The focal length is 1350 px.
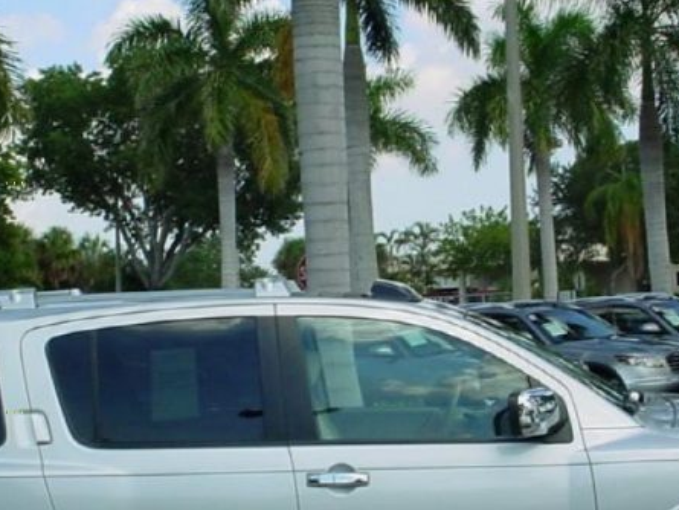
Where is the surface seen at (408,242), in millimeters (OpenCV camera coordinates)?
(3784, -704, 74828)

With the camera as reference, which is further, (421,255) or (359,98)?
(421,255)

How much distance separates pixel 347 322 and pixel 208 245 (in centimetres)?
5883

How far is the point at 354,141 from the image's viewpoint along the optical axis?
943 inches

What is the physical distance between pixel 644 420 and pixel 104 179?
42.2 metres

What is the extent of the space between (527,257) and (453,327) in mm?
21667

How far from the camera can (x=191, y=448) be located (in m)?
5.46

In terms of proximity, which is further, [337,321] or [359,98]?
[359,98]

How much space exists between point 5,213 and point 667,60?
27835 mm

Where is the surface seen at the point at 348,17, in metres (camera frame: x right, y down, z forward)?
(0.16, -4.15, 23.98)

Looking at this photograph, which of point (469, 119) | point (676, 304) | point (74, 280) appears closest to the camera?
point (676, 304)

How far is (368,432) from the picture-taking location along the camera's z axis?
5.52 meters

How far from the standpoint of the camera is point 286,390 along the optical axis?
5575 millimetres

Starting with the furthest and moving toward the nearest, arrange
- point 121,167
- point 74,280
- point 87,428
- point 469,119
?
1. point 74,280
2. point 121,167
3. point 469,119
4. point 87,428

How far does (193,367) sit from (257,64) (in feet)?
83.1

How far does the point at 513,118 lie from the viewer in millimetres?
25785

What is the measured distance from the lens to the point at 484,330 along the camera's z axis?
19.0 ft

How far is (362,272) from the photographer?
23771 millimetres

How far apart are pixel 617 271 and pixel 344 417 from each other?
66417 millimetres

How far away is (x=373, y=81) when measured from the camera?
34.9 m

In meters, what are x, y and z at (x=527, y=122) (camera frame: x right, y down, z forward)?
(4.43, -3.11, 32.28)

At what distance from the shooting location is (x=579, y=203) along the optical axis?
67.8 metres

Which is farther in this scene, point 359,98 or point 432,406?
point 359,98
